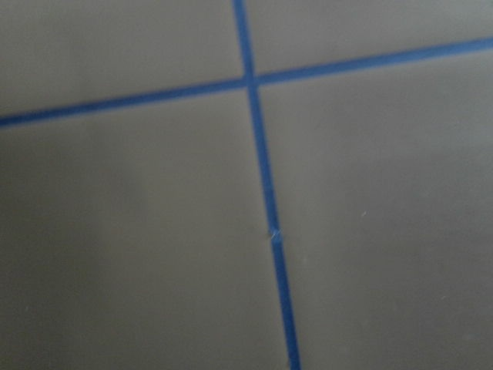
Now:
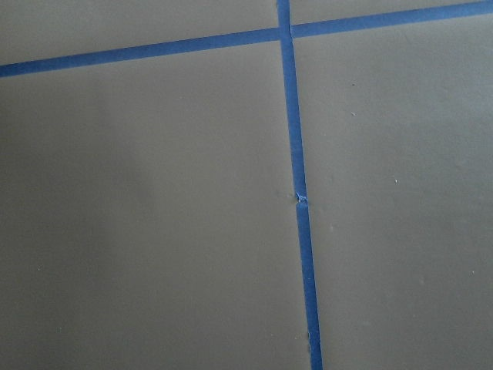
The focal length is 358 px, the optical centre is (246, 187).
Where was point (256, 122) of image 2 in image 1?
[229, 164]
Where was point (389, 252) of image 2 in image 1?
[361, 282]
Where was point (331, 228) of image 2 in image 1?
[305, 261]
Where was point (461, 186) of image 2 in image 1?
[426, 216]
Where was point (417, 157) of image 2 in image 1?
[381, 191]
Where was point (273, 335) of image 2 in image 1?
[255, 365]
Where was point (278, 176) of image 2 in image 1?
[252, 214]
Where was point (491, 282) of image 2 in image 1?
[460, 307]
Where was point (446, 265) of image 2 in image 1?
[416, 292]
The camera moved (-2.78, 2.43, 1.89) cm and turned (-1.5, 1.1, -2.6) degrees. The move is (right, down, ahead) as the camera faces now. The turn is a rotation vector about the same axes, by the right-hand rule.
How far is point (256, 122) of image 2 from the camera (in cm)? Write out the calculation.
Same point in image 1: (229, 164)
Lens distortion: small
Without the rotation = (229, 164) rotated by (1.5, -1.1, 2.6) degrees = (223, 154)
Shift in x = 223 - 256 = -33 px
Pixels from centre = 223 - 246 = -23 px
Depth = (focal length * move right - pixels from centre * move ahead) / shift = (358 * (-2.78) - (-23) * 1.89) / (-33) = (-995.24 - (-43.47)) / (-33) = -951.77 / (-33) = 28.8 cm
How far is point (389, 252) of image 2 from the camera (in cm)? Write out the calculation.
Same point in image 1: (361, 282)
Lens distortion: small
Without the rotation = (361, 282) rotated by (1.5, -1.1, 2.6) degrees = (349, 276)
Shift in x = 349 - 389 = -40 px
Pixels from centre = 349 - 246 = 103 px
Depth = (focal length * move right - pixels from centre * move ahead) / shift = (358 * (-2.78) - 103 * 1.89) / (-40) = (-995.24 - 194.67) / (-40) = -1189.91 / (-40) = 29.7 cm
